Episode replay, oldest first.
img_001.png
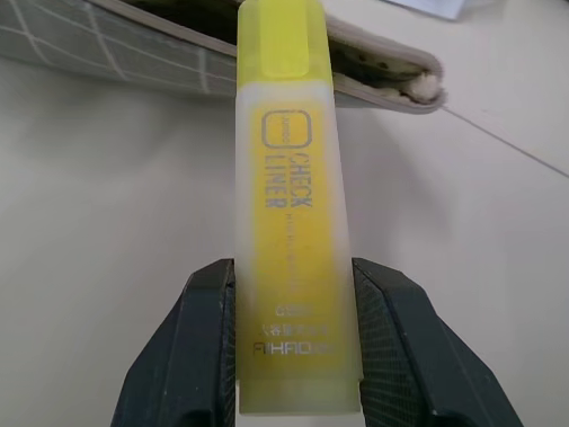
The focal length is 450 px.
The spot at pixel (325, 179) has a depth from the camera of 0.100m.
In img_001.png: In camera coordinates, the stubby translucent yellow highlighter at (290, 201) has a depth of 0.096m.
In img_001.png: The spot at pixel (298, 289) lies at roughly 0.086m from the camera.
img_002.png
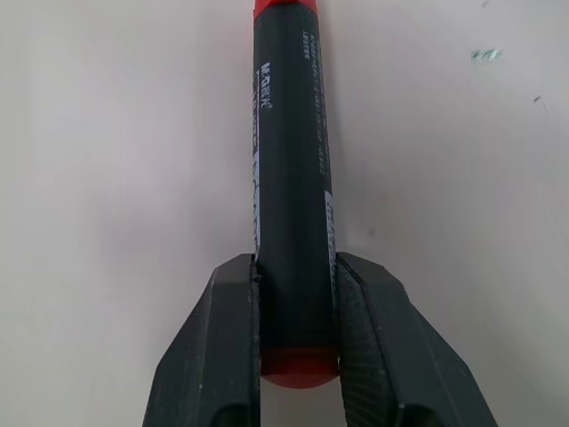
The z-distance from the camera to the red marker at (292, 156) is 0.097m.
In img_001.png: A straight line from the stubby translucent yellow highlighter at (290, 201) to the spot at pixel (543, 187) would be 0.225m long.
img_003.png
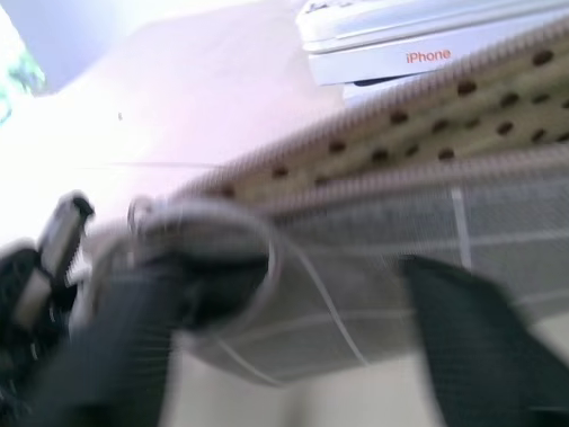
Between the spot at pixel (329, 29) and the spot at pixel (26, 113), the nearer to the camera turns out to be the spot at pixel (329, 29).
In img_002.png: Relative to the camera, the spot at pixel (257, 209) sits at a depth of 0.097m.
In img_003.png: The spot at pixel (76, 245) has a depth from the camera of 0.169m.
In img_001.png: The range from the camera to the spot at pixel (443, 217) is 0.229m.
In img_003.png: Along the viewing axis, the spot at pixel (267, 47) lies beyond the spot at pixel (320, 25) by 0.176m.
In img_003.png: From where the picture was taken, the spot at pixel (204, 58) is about 0.567m away.
